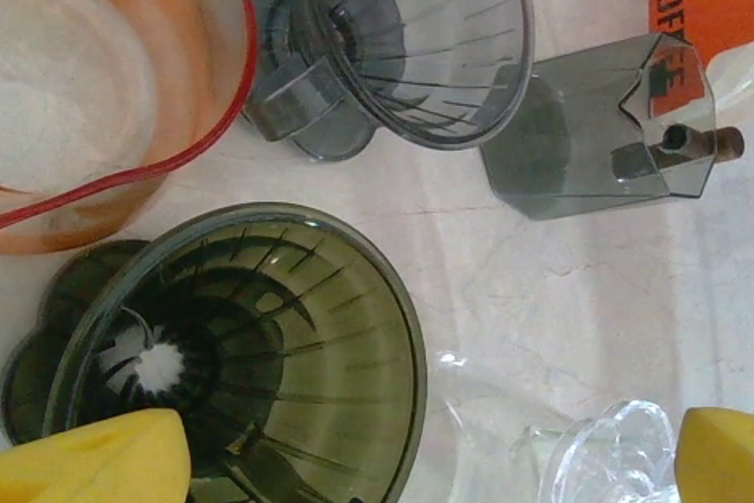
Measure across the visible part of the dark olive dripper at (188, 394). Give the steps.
True size: about 12.7 cm
Edge pixels: (0, 394), (426, 394)
Size in the image = 426 - 0 = 426 px
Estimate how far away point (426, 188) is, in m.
0.316
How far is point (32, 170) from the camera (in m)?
0.198
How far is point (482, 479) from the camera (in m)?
0.330
